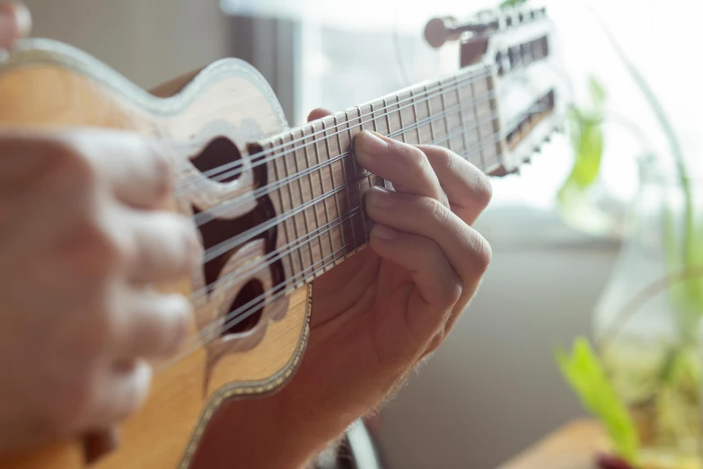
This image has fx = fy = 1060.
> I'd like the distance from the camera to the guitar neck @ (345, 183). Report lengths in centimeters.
Close to 51.5 centimeters.
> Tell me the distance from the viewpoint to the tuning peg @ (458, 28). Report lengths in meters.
I'd estimate 0.632 meters.
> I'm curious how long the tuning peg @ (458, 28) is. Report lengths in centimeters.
It's 4.5 centimeters long.
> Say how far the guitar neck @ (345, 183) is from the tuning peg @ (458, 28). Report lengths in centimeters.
The distance is about 16.7 centimeters.
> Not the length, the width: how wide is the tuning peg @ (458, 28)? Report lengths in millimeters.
Around 13 millimeters across.
